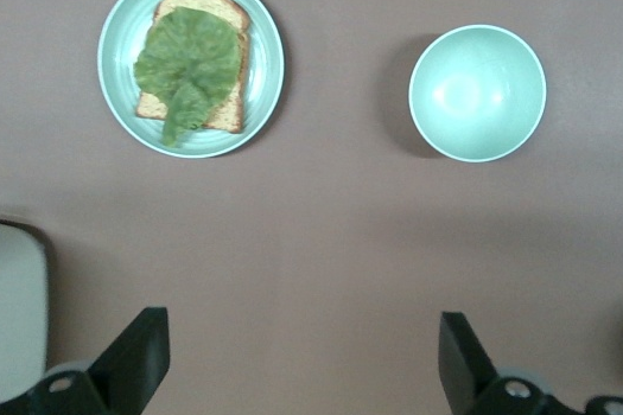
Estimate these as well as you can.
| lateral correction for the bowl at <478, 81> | Right. |
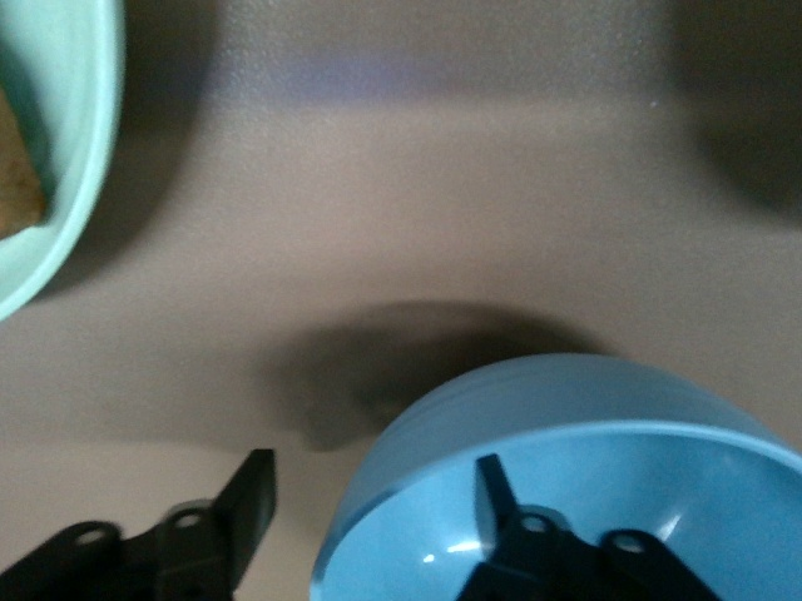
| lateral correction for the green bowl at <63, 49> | Left. |
